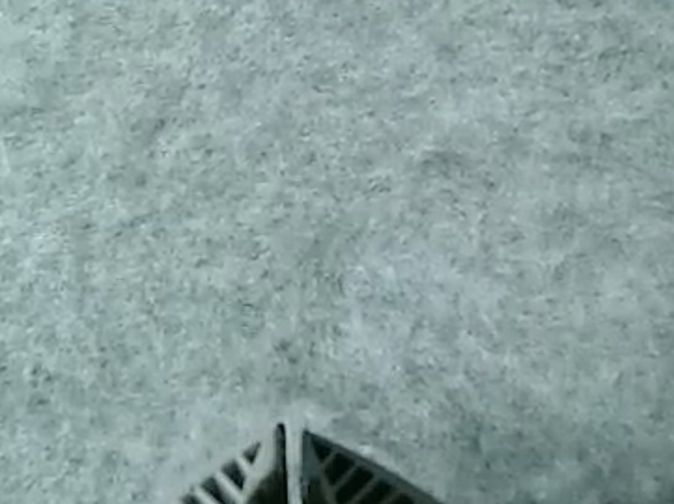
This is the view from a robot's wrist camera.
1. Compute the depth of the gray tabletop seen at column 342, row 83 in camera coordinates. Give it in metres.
0.214 m.
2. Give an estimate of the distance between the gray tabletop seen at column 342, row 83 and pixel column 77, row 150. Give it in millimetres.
73 mm.
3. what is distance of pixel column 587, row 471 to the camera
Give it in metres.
0.152 m.
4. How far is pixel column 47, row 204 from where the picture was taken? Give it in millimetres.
222 mm.
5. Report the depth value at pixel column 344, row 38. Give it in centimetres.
22.1 cm.
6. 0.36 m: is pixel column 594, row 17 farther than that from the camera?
No.
